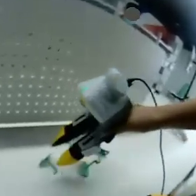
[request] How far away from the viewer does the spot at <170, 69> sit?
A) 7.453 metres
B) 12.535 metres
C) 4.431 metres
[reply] C) 4.431 metres
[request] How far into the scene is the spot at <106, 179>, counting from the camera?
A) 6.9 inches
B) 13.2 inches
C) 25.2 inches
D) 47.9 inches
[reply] B) 13.2 inches
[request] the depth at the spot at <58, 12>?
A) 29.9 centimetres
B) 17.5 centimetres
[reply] A) 29.9 centimetres
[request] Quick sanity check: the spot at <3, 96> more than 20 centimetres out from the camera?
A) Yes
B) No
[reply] A) Yes
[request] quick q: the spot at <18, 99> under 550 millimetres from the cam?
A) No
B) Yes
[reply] B) Yes
